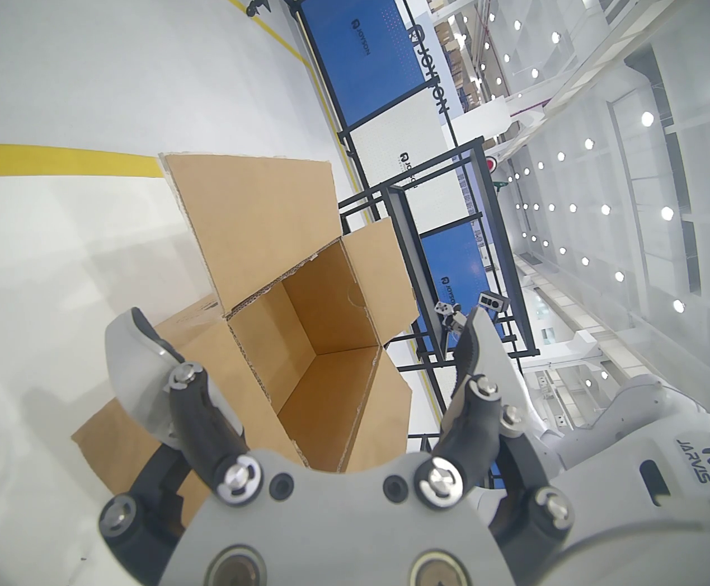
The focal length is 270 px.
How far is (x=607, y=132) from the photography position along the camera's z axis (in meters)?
3.776

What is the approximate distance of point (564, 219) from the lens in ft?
16.787

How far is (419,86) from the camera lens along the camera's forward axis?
105.13 inches

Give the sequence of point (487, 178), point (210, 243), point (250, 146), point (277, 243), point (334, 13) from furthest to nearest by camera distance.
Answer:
1. point (334, 13)
2. point (250, 146)
3. point (487, 178)
4. point (277, 243)
5. point (210, 243)

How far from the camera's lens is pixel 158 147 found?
105.0 centimetres

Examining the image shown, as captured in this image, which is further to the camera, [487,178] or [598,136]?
[598,136]

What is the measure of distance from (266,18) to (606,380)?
661.0cm

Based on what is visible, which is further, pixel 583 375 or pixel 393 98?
pixel 583 375

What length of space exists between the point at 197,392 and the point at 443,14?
16.566 ft

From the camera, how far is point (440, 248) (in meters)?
3.028

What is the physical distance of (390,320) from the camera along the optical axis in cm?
53.2

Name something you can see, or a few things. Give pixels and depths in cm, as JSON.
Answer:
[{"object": "box", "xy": [265, 223], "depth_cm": 25.4}]

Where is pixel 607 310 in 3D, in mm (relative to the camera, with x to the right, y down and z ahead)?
(4390, 307, 4644)

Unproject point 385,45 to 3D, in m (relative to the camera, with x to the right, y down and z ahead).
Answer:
(0.320, -2.525, 2.672)

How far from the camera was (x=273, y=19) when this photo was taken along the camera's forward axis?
2.414 meters

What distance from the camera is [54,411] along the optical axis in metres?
0.202

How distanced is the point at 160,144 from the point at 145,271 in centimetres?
112.3

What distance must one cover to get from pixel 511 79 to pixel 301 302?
5.863 meters
